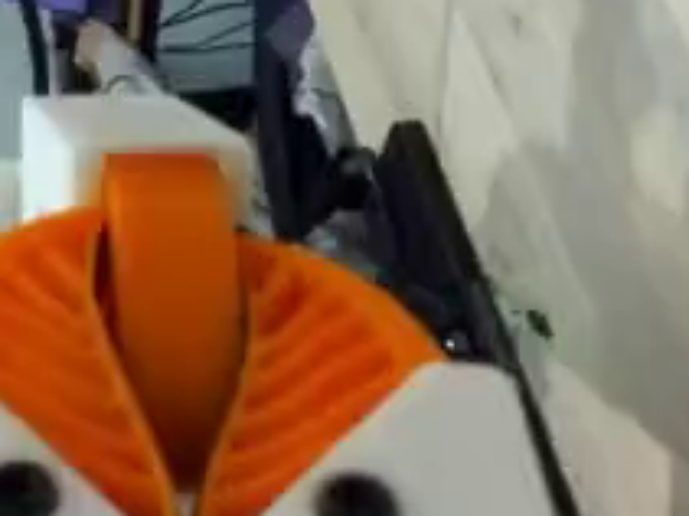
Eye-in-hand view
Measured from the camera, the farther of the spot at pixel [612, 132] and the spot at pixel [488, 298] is the spot at pixel [488, 298].
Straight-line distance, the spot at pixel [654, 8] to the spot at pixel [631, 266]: 3 inches.
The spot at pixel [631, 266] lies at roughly 14 inches from the camera.
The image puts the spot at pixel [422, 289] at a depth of 17 inches.
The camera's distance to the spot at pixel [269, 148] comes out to 59 inches.
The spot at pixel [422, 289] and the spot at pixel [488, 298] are 1 inch apart.
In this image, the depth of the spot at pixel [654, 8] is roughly 13 inches.
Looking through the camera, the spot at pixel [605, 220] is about 15 inches away.
